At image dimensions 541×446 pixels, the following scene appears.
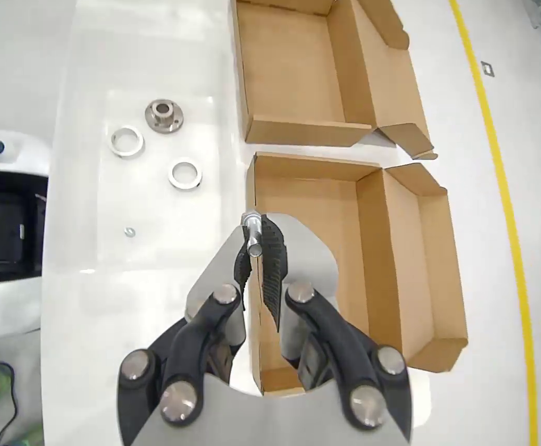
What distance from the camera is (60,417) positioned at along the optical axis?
0.294 m

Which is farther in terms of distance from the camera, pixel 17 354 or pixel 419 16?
pixel 419 16

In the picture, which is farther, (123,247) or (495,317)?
(495,317)

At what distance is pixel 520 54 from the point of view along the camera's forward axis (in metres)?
2.060

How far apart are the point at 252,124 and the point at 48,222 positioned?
1.012 ft

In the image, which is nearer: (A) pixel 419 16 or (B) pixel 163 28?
(B) pixel 163 28

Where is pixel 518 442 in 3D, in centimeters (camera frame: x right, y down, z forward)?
(154.5, 136.0, 128.4)

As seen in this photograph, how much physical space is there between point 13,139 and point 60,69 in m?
0.646

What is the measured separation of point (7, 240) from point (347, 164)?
924 millimetres

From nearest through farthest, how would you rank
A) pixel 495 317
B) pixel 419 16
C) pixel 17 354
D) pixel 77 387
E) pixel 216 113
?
pixel 77 387, pixel 216 113, pixel 17 354, pixel 495 317, pixel 419 16

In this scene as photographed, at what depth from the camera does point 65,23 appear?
112.8cm

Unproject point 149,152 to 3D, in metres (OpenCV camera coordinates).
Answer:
(-0.188, -0.106, 0.386)

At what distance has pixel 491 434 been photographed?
4.067ft

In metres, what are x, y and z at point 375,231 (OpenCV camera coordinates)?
(0.172, 0.016, 0.417)

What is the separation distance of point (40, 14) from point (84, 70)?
4.287ft

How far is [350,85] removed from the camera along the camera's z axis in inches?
18.72

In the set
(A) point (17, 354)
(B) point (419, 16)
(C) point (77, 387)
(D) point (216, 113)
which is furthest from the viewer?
(B) point (419, 16)

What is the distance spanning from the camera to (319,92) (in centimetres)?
48.6

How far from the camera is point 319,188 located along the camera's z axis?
1.461ft

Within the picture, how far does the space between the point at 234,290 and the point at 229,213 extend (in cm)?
31.8

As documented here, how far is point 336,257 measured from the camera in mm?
427

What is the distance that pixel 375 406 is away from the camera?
54mm

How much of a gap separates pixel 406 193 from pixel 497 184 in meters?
1.722
